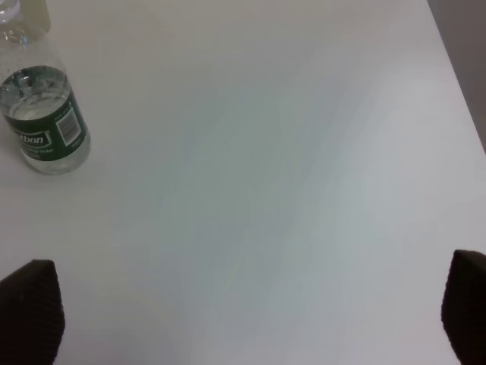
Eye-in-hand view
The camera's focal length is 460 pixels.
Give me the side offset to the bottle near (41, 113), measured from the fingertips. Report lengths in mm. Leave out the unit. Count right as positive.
-160
